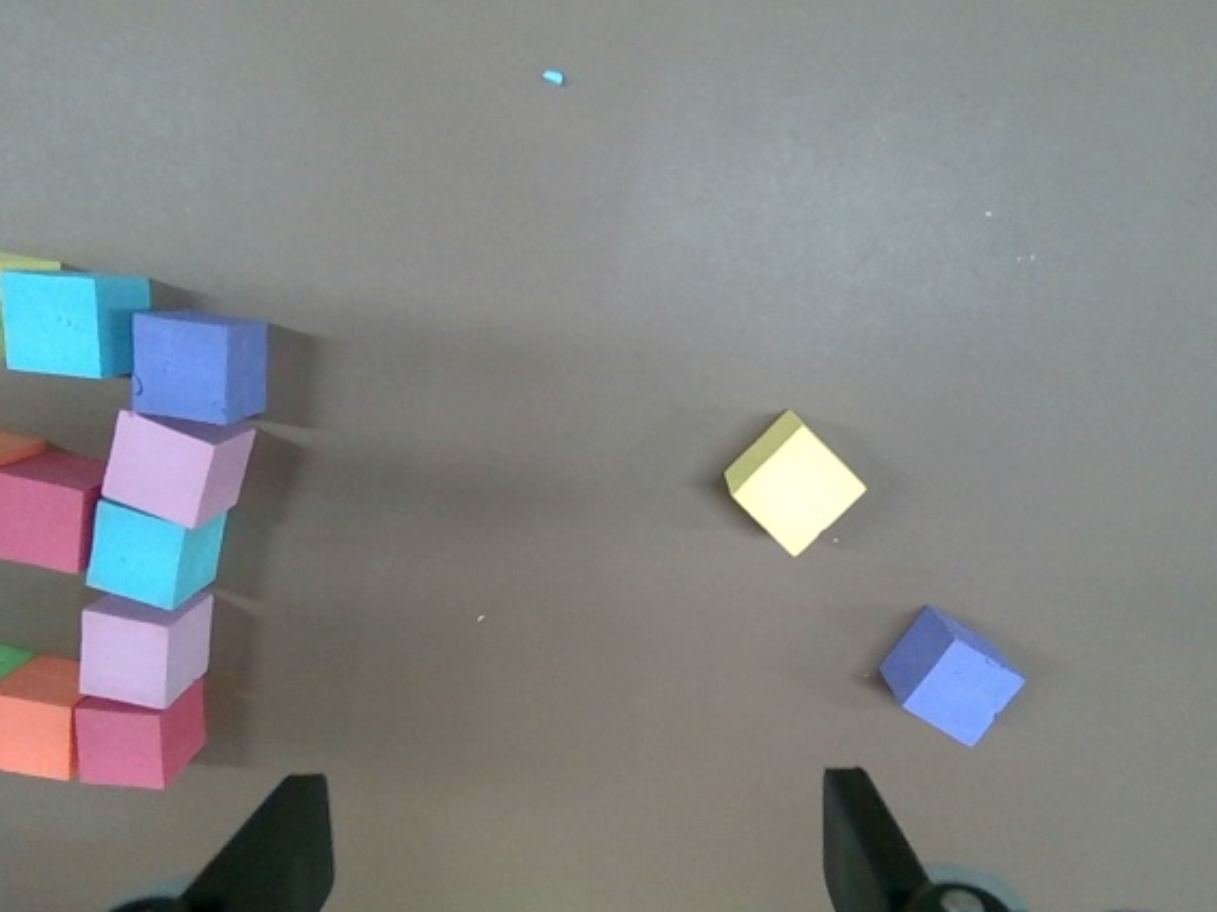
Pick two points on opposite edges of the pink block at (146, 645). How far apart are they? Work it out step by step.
True span ≈ 6.9 cm
Edges: (146, 606), (146, 705)
Apparent span = 705 - 606 = 99 px
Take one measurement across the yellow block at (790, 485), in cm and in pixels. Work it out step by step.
True span ≈ 6.2 cm
Edges: (758, 519), (829, 447)
Apparent span = √((829 - 758)² + (519 - 447)²) = 101 px
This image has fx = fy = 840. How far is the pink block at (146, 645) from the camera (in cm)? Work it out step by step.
Depth = focal length × true span / apparent span = 840 × 6.9 / 99 = 58.5 cm
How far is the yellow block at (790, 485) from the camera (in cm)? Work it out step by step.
Depth = focal length × true span / apparent span = 840 × 6.2 / 101 = 51.6 cm
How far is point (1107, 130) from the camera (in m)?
0.52
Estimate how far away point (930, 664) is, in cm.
55.1
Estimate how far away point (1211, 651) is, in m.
0.60
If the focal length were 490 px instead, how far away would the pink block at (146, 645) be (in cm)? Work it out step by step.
Depth = focal length × true span / apparent span = 490 × 6.9 / 99 = 34.2 cm
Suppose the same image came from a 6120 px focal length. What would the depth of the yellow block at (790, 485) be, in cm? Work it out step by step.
Depth = focal length × true span / apparent span = 6120 × 6.2 / 101 = 375.7 cm
